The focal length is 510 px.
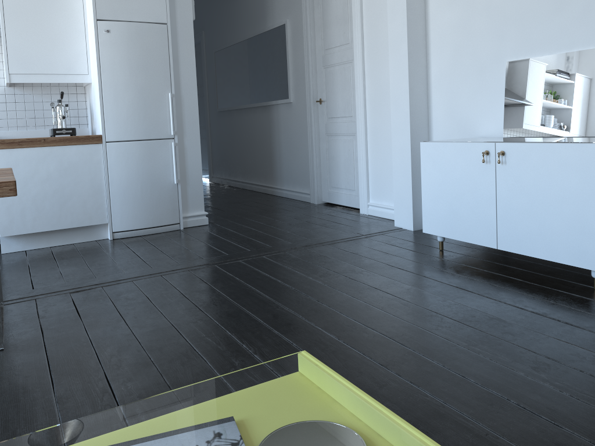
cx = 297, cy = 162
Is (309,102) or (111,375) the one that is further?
(309,102)

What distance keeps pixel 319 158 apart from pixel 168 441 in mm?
5634

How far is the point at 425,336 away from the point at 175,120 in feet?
10.1

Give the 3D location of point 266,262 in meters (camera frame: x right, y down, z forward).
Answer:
(-0.20, 0.66, 3.33)

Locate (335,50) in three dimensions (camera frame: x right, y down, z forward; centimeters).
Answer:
(39, -114, 525)

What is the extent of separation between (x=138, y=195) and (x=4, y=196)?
2.35 meters

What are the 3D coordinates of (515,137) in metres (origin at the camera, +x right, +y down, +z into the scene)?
(1.49, -0.16, 3.50)

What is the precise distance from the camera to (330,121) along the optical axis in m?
5.43

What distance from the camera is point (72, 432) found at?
6977mm

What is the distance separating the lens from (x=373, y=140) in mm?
4725

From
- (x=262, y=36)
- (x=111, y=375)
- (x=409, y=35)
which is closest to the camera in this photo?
(x=111, y=375)

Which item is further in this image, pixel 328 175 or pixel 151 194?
pixel 328 175

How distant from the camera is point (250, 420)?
846cm

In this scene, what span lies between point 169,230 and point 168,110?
3.48 ft

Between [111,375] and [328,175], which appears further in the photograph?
[328,175]

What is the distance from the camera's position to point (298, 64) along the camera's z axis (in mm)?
5802

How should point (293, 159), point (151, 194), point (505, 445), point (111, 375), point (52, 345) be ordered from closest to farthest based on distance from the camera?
point (505, 445)
point (111, 375)
point (52, 345)
point (151, 194)
point (293, 159)

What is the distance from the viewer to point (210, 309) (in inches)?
98.8

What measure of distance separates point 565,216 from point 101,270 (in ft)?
9.07

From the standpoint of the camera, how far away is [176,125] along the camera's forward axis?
4502mm

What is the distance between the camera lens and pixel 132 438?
7905mm

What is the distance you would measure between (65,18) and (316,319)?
3.44 metres

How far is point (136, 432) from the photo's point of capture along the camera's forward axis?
7.91 meters
